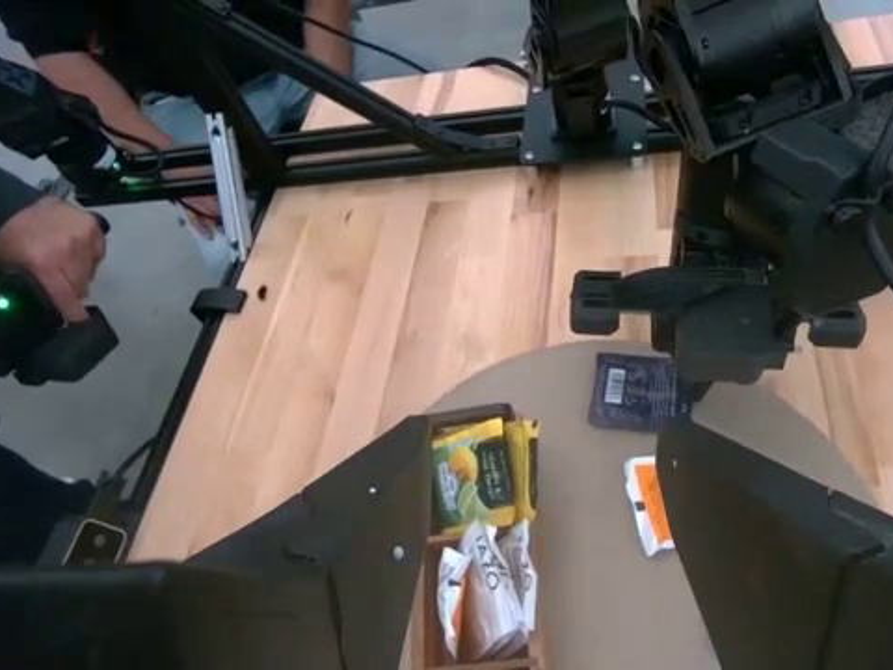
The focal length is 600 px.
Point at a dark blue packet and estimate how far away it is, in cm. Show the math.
Position in the image: (635, 391)
Endpoints: (594, 389), (677, 397)
Apparent span = √((677 − 594)² + (397 − 389)²) = 83 px
True span ≈ 6.3 cm
Distance from the camera = focal length × true span ÷ apparent span = 600 × 6.3 ÷ 83 = 45.5 cm
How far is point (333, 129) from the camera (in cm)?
71.0
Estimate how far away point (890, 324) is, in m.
0.454
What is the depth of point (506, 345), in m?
0.519
